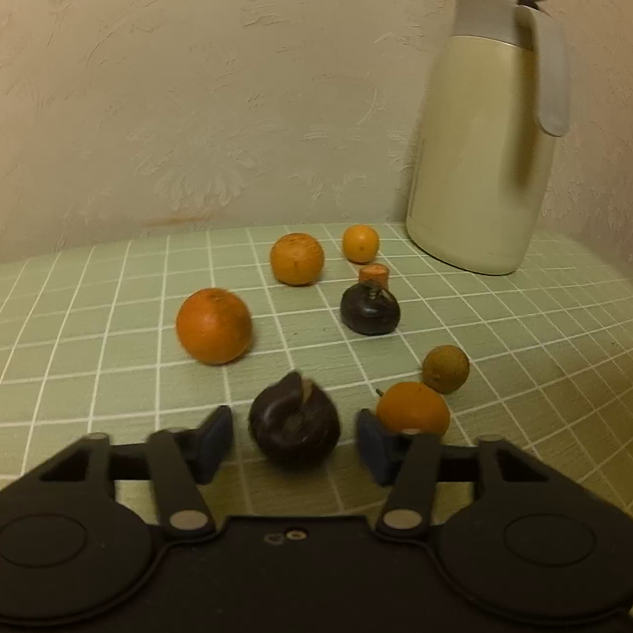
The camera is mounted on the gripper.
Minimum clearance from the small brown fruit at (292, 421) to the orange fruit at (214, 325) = 4 centimetres
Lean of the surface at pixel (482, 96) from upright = 4 deg
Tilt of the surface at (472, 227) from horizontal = 89 deg
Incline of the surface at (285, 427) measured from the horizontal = 37 deg
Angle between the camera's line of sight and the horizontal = 37 deg
